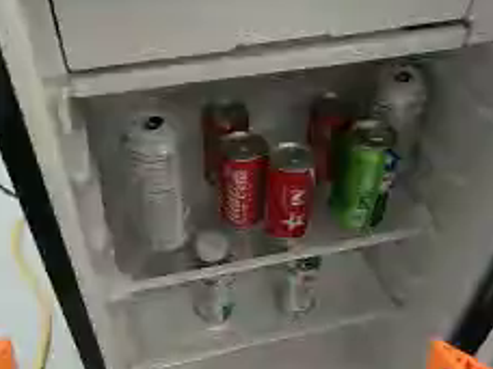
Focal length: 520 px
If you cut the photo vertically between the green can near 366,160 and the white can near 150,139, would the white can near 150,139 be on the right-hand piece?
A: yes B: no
B

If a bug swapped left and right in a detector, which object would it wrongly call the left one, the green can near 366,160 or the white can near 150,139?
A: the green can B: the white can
A

